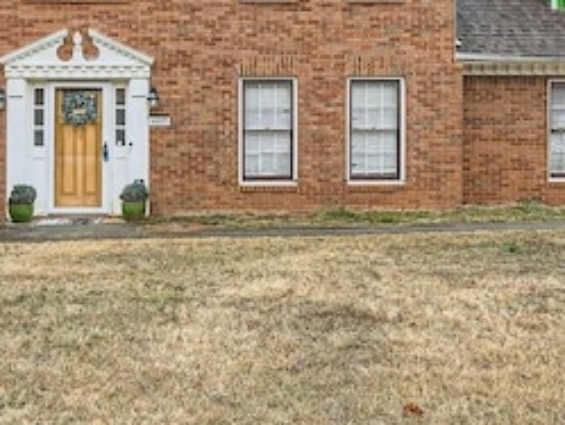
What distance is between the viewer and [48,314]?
7281 mm

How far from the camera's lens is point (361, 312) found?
752 centimetres

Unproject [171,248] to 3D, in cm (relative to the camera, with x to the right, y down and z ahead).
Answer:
(-134, 43, 1124)

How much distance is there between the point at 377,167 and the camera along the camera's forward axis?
15.8m

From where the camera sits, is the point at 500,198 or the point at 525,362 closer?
the point at 525,362

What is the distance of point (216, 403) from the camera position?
5.10 meters

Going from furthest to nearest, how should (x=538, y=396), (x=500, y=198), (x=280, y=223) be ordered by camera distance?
(x=500, y=198)
(x=280, y=223)
(x=538, y=396)

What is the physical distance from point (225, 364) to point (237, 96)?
387 inches

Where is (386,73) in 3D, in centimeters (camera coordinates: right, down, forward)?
(173, -231, 1546)

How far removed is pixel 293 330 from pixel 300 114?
29.3 feet

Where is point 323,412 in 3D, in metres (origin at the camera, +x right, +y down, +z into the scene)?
(0.21, 1.03, 4.98)

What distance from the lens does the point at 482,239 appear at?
39.2ft

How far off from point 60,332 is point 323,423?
260cm

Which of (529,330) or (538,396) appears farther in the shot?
(529,330)

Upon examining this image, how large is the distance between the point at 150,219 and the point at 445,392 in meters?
9.92

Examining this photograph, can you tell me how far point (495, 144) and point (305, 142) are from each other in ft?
11.4

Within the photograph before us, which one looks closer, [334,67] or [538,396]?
[538,396]

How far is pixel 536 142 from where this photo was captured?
651 inches

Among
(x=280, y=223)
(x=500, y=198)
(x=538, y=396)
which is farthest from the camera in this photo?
(x=500, y=198)

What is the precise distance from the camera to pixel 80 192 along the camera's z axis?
1521 cm

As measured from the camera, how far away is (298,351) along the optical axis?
625cm

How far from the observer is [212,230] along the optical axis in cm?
1334

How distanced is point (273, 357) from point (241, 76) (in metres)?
9.71
